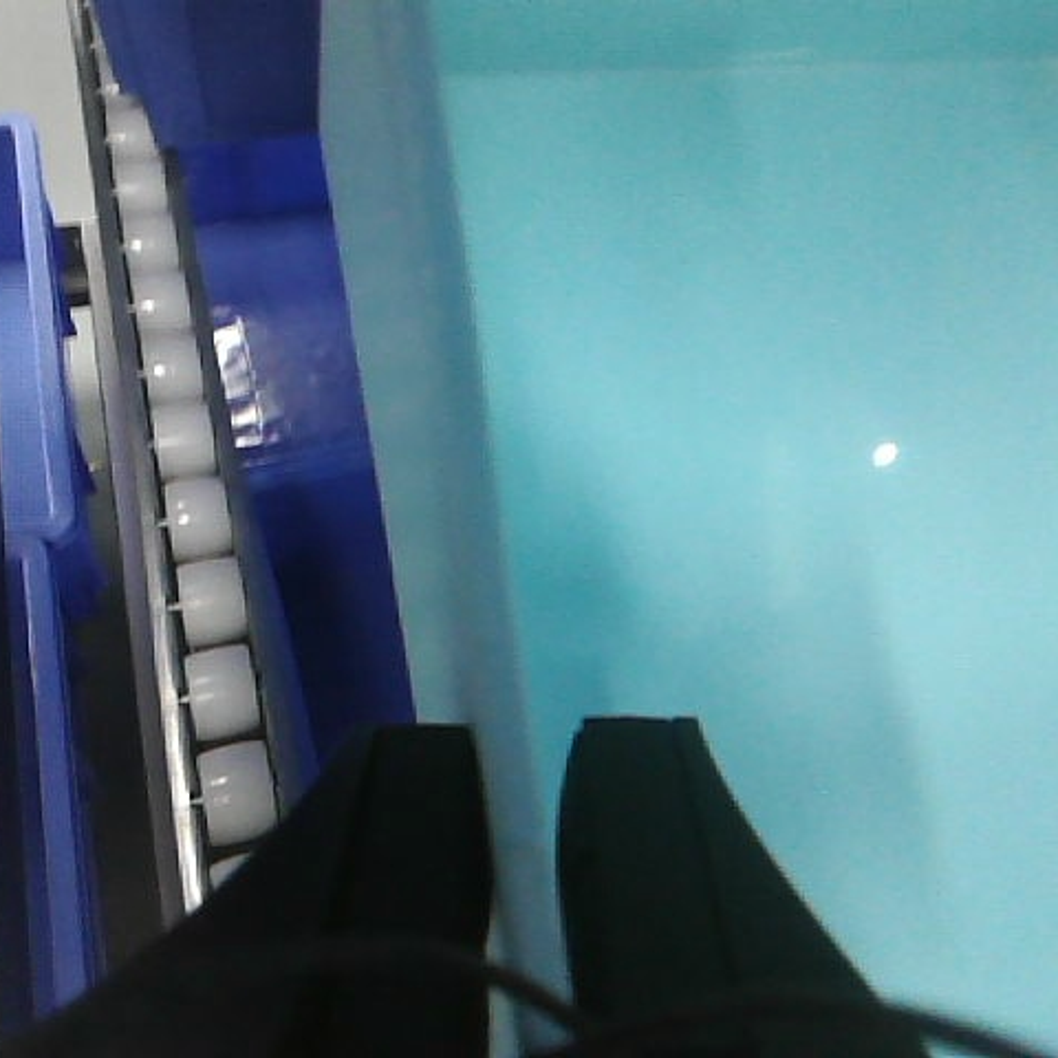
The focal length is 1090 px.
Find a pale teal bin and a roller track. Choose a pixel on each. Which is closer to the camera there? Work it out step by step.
Pale teal bin: pixel (818, 552), depth: about 21.6 cm
Roller track: pixel (188, 574), depth: about 42.0 cm
Comparison: 21.6 < 42.0
Answer: pale teal bin
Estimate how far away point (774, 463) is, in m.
0.22
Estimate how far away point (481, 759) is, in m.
0.10
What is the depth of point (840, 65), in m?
0.23
